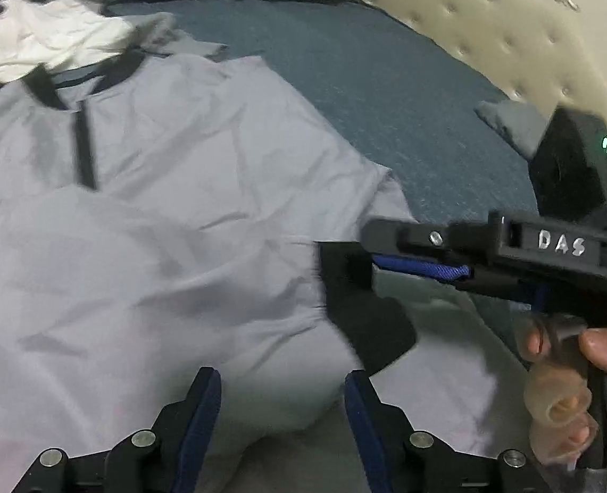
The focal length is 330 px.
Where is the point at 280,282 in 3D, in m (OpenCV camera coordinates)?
(-0.012, 0.019, 0.171)

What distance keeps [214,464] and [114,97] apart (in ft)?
1.090

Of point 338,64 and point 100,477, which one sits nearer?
point 100,477

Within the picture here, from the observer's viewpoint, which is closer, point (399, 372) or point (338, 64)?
point (399, 372)

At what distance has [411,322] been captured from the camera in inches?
6.95

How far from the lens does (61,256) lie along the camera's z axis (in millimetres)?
155

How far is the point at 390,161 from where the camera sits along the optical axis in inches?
13.51

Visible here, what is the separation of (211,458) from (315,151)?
0.776 ft

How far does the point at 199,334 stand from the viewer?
0.149 meters

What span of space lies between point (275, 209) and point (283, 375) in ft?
0.384

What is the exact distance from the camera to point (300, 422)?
0.138 meters

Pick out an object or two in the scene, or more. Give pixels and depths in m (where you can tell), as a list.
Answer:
- blue bed [365, 80]: 0.472 m
- light grey jacket [109, 224]: 0.177 m
- cream tufted headboard [520, 21]

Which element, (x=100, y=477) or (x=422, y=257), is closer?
(x=100, y=477)

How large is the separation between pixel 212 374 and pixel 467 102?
26.00 inches

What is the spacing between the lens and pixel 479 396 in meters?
0.168

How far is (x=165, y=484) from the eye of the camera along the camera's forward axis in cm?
5.4

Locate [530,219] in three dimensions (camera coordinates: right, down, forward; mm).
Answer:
(79, -12, 94)

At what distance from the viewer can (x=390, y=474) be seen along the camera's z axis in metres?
0.062
